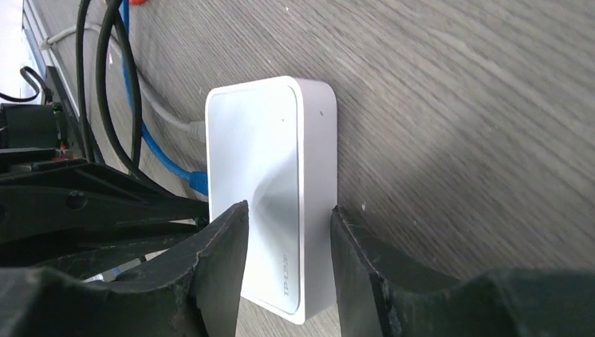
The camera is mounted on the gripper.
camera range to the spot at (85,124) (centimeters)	37.7
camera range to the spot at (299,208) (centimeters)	13.7
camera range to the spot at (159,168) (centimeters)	27.0
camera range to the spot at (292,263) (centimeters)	14.2
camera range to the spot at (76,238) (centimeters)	17.0
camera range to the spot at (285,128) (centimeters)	13.9
